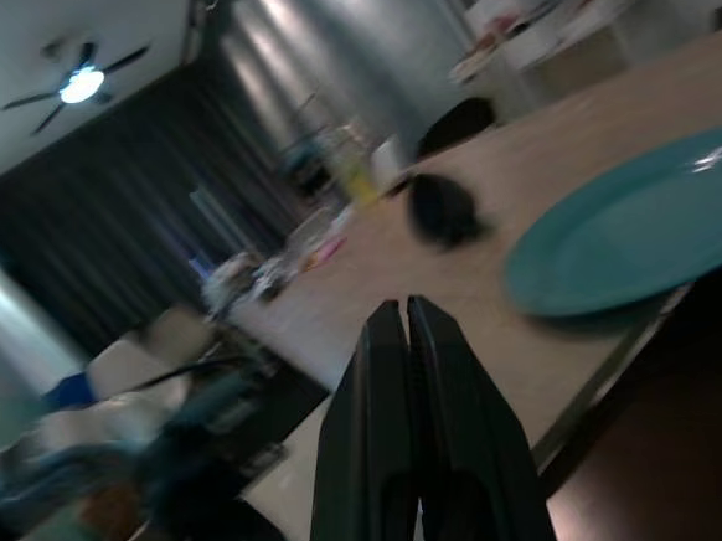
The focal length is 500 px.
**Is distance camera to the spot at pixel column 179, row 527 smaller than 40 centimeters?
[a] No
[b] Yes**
[b]

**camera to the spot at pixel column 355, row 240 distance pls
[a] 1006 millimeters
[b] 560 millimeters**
[a]

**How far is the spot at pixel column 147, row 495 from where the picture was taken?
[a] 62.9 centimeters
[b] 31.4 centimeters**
[b]

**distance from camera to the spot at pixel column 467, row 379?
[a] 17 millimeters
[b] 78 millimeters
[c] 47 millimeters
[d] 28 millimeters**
[b]

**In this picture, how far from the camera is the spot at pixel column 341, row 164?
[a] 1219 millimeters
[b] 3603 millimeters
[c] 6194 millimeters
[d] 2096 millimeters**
[a]

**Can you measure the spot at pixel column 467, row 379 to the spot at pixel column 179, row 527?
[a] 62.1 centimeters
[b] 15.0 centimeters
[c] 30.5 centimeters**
[c]

